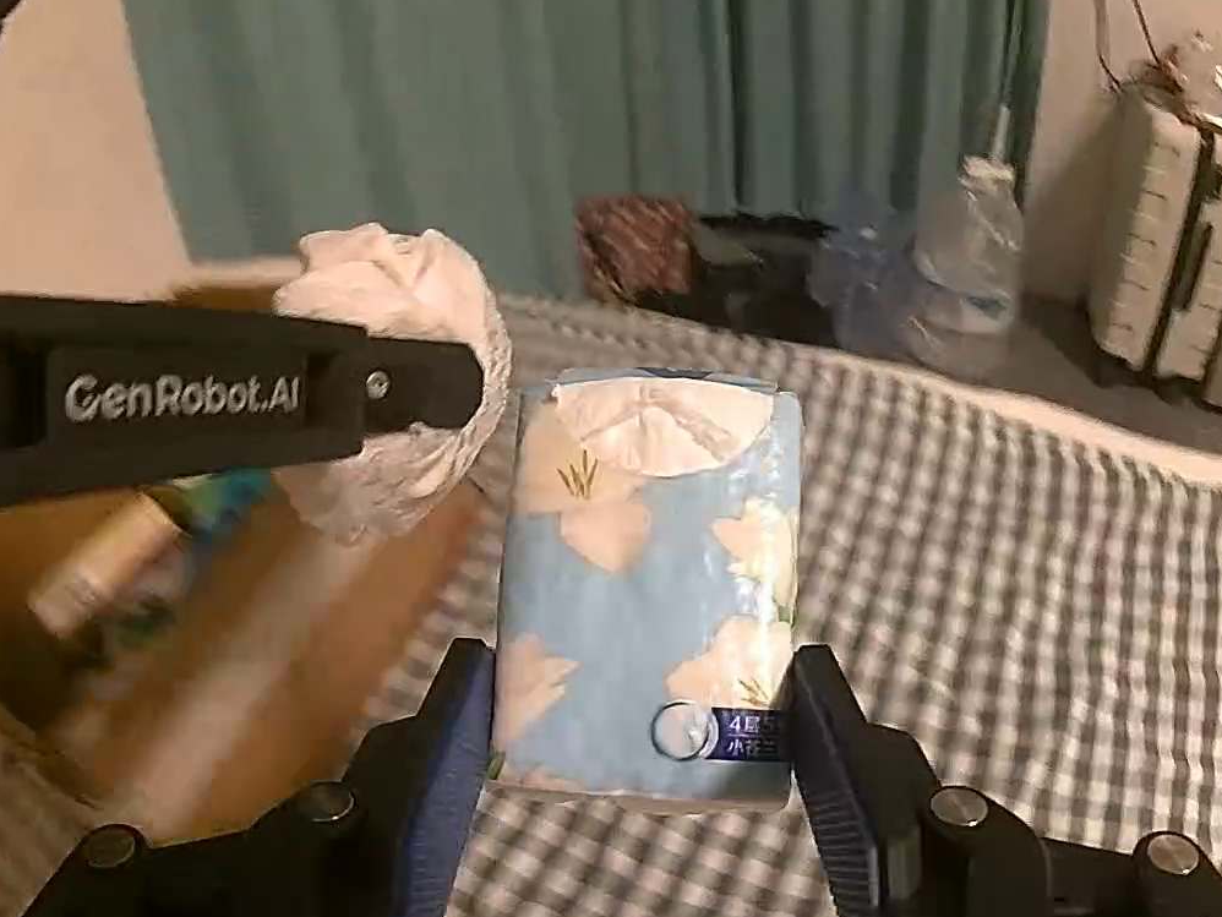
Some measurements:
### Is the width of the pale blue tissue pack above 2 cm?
yes

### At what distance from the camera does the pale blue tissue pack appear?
about 12.6 cm

